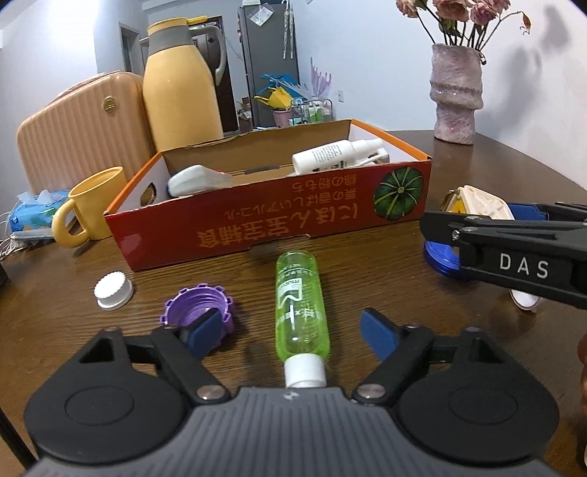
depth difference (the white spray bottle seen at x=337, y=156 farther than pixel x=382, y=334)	5.6 inches
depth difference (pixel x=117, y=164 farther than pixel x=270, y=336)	9.4 inches
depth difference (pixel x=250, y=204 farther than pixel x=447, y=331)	2.7 inches
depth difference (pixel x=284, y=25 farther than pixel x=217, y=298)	79.9 inches
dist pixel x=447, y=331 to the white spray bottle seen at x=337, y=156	7.3 inches
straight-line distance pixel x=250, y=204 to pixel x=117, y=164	14.4 inches
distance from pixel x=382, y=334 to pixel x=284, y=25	125.1 inches
